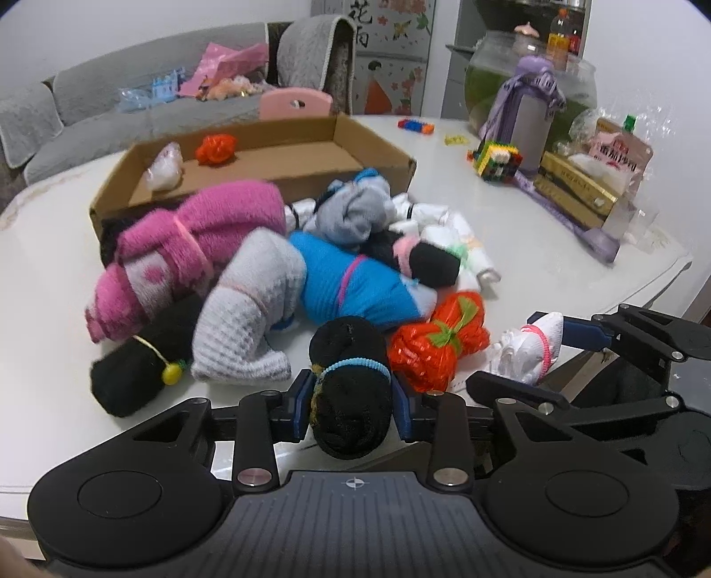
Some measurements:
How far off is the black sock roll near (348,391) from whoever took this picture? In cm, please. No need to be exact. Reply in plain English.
It's 13 centimeters away.
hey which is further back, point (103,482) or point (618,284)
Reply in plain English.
Point (618,284), it's more distant.
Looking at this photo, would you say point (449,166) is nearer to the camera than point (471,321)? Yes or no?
No
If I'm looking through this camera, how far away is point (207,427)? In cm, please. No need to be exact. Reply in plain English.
Somewhere near 8 centimeters.
